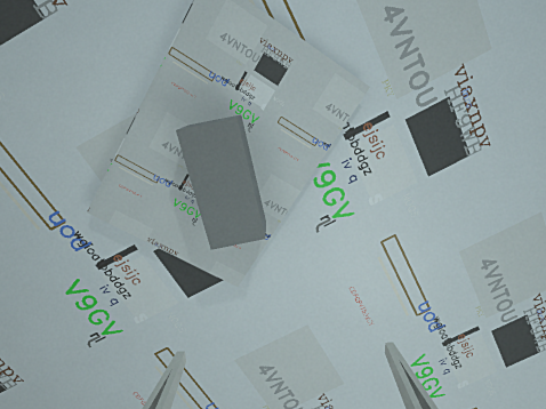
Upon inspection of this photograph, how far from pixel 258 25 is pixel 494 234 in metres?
0.240

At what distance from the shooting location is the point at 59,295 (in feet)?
0.880

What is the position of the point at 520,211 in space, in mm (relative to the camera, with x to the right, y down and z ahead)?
(199, 6, 246)

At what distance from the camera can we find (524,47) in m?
0.204

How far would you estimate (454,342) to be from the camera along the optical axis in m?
0.289

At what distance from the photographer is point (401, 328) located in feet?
0.928

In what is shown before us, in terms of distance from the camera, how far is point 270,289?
10.56 inches

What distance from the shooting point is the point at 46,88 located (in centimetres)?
21.5

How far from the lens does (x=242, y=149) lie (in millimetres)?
191

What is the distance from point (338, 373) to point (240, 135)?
23.6cm

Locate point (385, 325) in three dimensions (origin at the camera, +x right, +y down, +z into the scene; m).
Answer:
(0.099, 0.104, 0.281)

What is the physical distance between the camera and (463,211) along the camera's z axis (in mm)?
245
